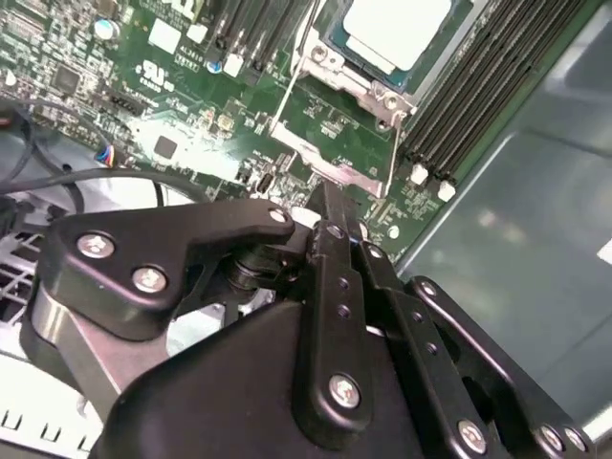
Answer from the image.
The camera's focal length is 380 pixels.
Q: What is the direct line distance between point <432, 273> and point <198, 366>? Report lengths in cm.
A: Close to 18.9 centimeters.
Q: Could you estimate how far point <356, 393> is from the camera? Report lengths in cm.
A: Maybe 6.3 centimeters.
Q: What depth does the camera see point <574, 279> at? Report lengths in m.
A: About 0.145 meters.
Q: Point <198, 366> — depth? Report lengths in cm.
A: That's 6.1 centimeters.
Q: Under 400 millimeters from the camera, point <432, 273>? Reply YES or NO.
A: YES
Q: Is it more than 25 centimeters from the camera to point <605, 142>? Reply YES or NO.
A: NO
